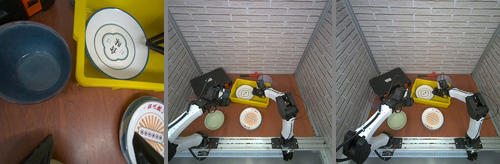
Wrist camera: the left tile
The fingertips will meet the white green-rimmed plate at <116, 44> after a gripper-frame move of 72 mm right, 67 mm up and 234 mm forward.
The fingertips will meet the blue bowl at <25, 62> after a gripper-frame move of 150 mm left, 38 mm up and 148 mm forward.
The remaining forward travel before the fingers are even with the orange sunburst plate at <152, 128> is 129 mm.
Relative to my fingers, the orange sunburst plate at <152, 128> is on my right.
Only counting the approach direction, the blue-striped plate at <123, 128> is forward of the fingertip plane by 106 mm.
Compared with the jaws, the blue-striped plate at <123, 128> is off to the right.
